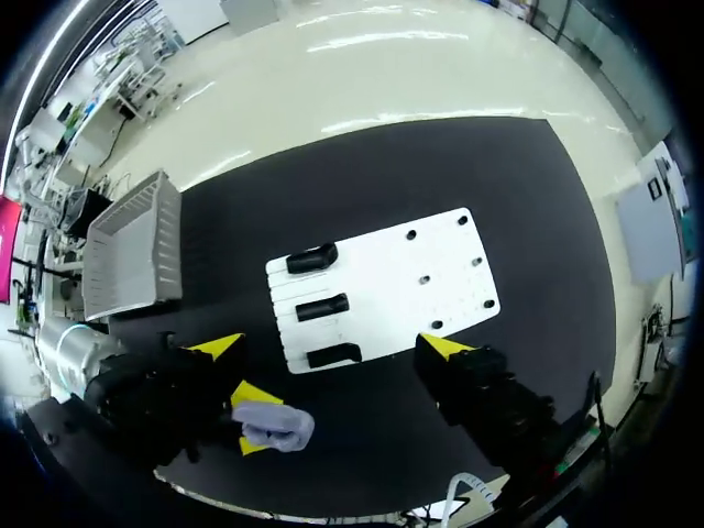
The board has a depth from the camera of 29.0 cm.
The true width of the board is 15.9 cm.
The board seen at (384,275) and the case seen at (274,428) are 22.1 cm apart.
